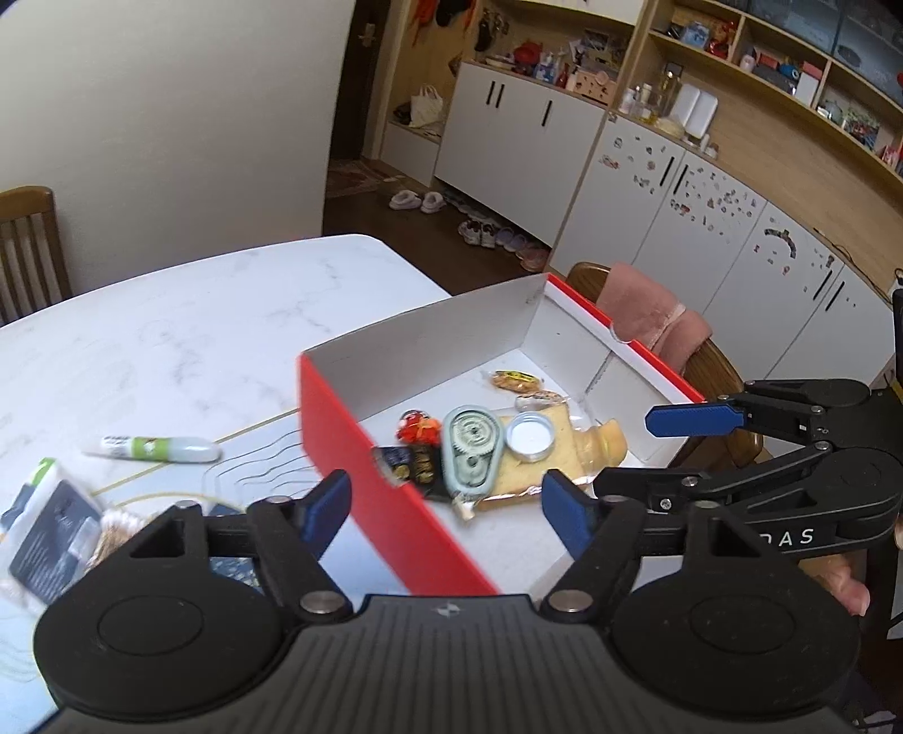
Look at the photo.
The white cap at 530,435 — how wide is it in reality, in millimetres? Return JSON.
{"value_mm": 41}

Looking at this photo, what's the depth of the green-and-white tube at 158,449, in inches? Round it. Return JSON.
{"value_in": 11}

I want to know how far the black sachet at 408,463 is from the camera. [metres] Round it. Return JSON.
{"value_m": 0.31}

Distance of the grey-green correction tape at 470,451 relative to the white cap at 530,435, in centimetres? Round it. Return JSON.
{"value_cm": 5}

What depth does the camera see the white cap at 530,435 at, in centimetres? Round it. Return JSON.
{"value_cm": 34}

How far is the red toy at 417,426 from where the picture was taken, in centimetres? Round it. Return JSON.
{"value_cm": 36}

